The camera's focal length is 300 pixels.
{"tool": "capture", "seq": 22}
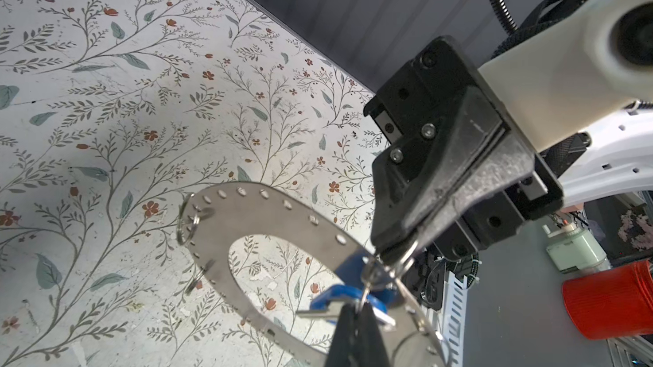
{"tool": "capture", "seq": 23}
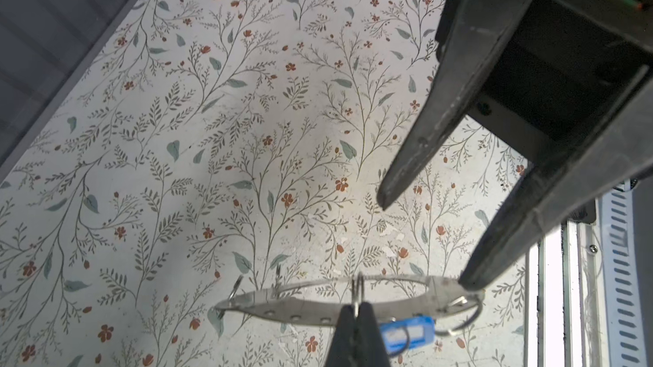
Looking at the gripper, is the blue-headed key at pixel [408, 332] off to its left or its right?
right

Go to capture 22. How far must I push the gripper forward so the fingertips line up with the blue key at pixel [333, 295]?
around 0.012 meters

